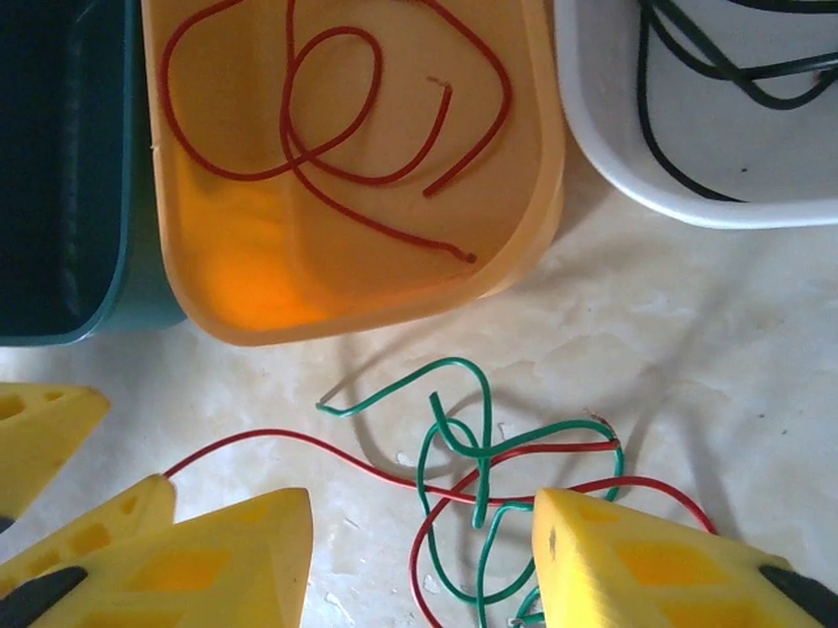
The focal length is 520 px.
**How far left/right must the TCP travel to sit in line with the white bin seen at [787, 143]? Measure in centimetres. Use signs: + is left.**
-12.4

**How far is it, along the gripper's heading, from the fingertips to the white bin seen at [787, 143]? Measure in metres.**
0.112

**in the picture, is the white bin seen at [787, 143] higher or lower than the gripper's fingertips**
higher

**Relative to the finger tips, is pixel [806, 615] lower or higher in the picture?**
lower

